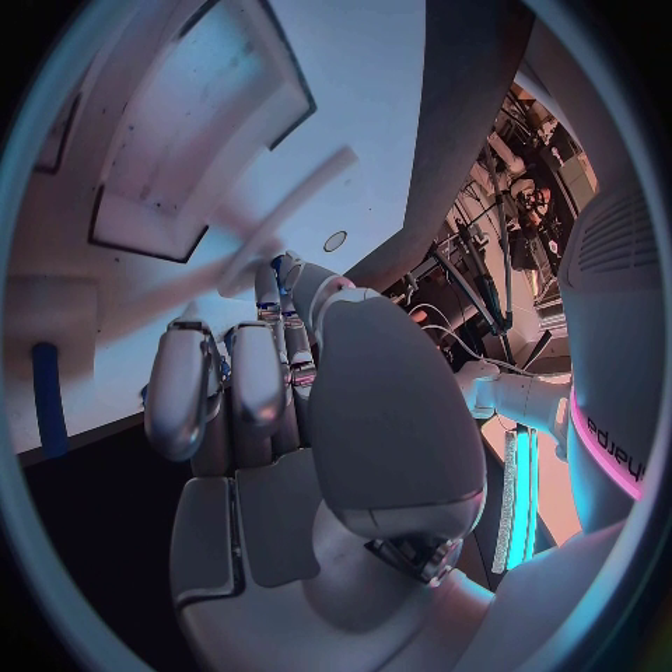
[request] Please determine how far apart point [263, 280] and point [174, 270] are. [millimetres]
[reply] ~56 millimetres
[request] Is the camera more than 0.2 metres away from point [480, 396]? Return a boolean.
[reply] true
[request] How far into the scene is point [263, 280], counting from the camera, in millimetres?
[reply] The camera is 117 millimetres from point [263, 280].
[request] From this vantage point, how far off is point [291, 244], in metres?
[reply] I'd say 0.124 metres.
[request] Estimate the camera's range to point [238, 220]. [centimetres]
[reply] Point [238, 220] sits about 8.4 centimetres away.
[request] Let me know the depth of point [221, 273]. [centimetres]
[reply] Depth: 10.8 centimetres.
